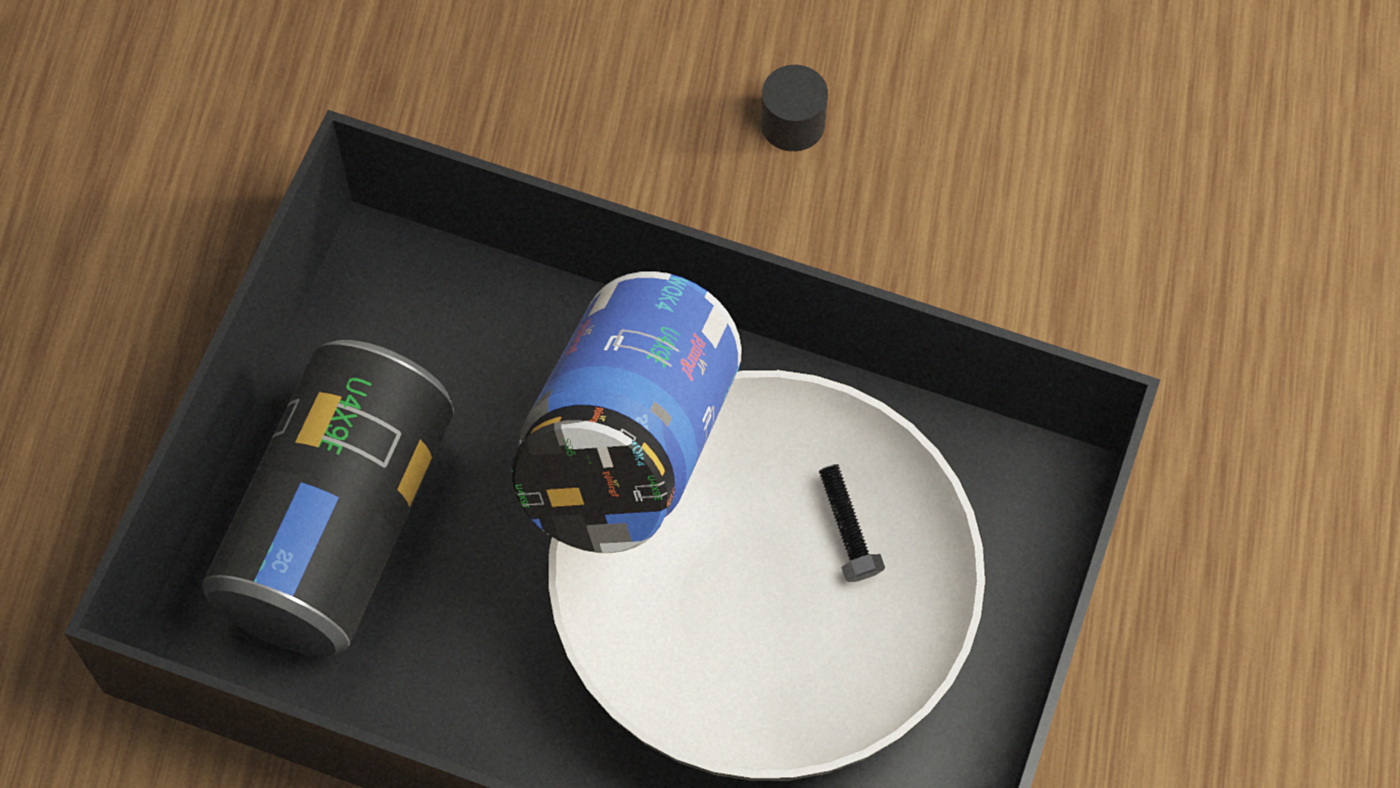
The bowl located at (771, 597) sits 107.6 centimetres from the camera.
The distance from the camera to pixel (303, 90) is 119.2 centimetres.
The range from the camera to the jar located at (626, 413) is 95.3 centimetres.
